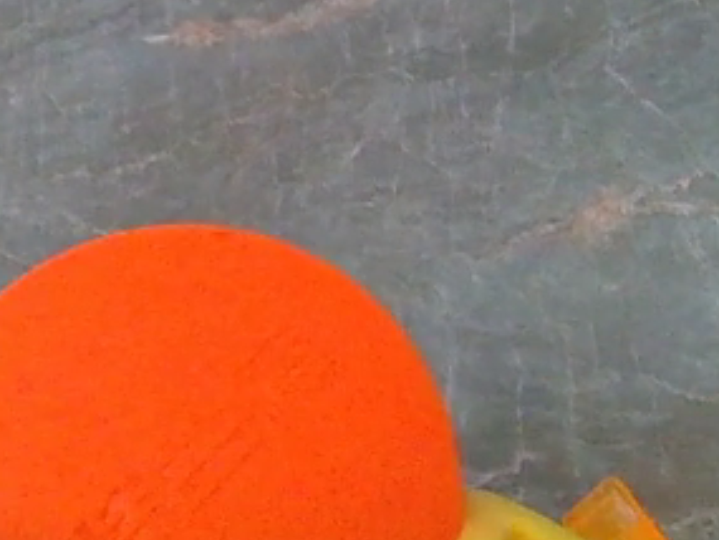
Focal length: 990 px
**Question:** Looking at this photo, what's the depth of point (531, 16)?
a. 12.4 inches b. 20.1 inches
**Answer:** a. 12.4 inches

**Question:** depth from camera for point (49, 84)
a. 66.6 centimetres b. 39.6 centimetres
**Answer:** b. 39.6 centimetres

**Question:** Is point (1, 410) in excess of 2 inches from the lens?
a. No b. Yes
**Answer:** b. Yes

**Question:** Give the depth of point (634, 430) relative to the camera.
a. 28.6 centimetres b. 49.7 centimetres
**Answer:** a. 28.6 centimetres

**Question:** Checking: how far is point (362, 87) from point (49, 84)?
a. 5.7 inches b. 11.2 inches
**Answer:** a. 5.7 inches

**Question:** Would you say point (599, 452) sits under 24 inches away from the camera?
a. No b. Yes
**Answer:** b. Yes

